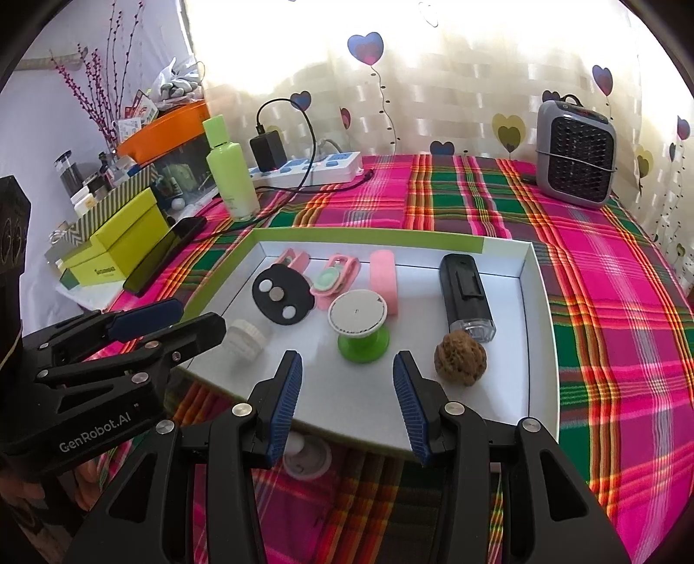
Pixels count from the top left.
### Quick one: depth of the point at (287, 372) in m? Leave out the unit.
0.099

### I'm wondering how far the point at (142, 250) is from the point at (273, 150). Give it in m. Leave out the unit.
0.286

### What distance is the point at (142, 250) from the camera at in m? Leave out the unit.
0.362

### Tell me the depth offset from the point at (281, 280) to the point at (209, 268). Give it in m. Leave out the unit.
0.085

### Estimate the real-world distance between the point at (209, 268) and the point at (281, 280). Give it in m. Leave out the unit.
0.139

